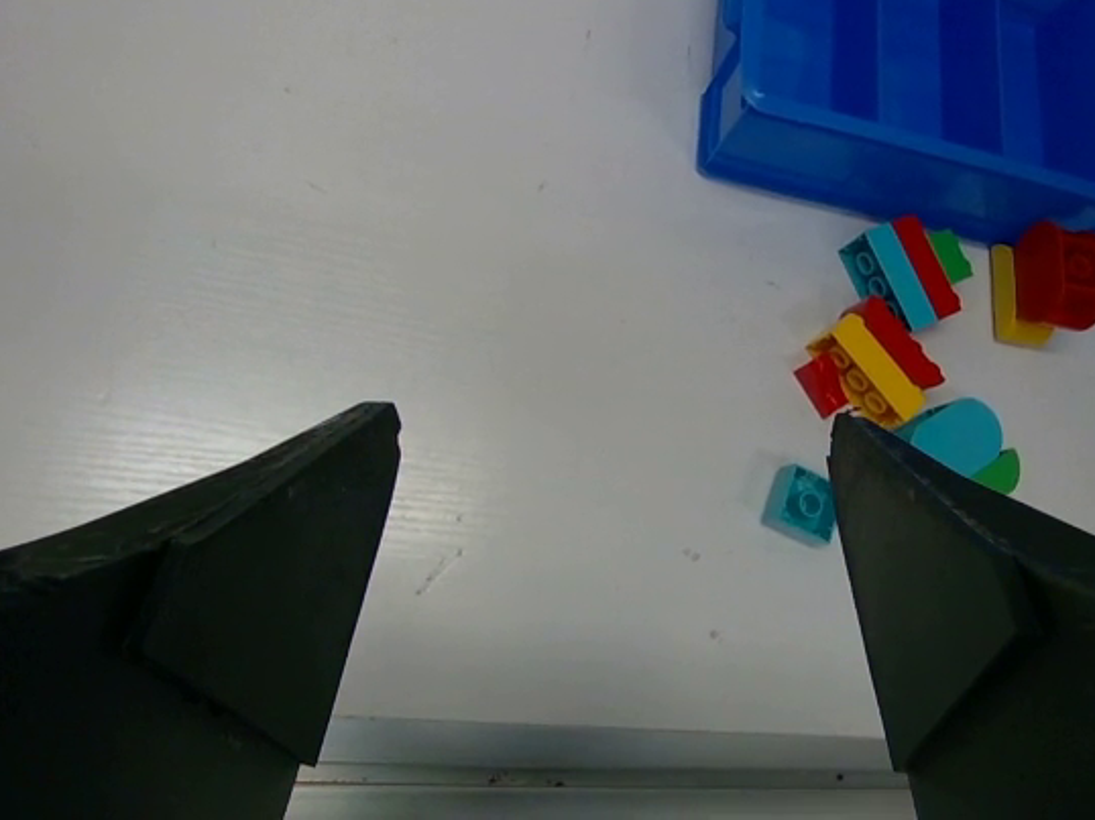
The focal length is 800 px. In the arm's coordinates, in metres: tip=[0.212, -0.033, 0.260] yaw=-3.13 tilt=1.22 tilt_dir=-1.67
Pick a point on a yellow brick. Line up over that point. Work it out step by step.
Yellow brick: pixel (1010, 330)
Where the gripper would land: (475, 532)
Offset right in the picture: about 0.314 m
Offset up in the picture: about 0.129 m
Picture right, in the arm's axes = (cos(yaw), sin(yaw)) = (cos(-3.13), sin(-3.13)) = (-1.000, -0.012)
Picture up, in the arm's axes = (-sin(yaw), cos(yaw)) = (0.012, -1.000)
Move = offset right * picture right + offset up * picture up = 0.314 * (-1.000, -0.012) + 0.129 * (0.012, -1.000) = (-0.312, -0.133) m
Goal = tip + move = (0.212, -0.033) + (-0.312, -0.133) = (-0.100, -0.166) m
Length of the move = sqrt((-0.312)^2 + (-0.133)^2) = 0.339 m
Lined up before the move (within 0.02 m)? 0.339 >= 0.02, so no
